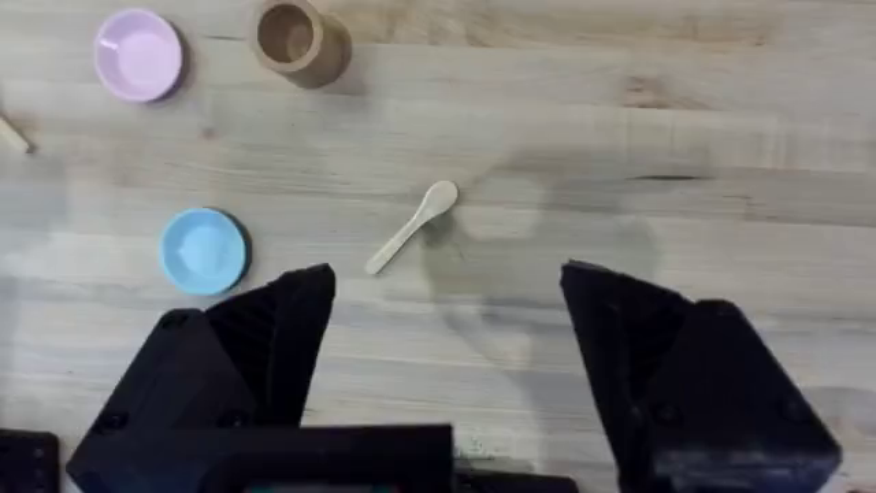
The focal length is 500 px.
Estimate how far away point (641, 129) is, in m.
0.428
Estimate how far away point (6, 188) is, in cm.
46.4
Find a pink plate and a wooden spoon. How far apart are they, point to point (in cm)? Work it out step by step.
Pink plate: at (138, 56), depth ~ 44.2 cm
Wooden spoon: at (412, 226), depth ~ 44.3 cm
Offset across the image ~ 28.5 cm
Depth offset = 44.3 - 44.2 = 0.1 cm
Straight-line distance = sqrt(offset across the image**2 + depth offset**2) = sqrt(28.5**2 + 0.1**2) = 28.5 cm
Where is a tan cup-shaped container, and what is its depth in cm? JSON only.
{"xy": [294, 43], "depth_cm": 42.6}
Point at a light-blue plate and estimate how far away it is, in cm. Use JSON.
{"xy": [203, 249], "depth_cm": 45.4}
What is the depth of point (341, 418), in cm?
46.5
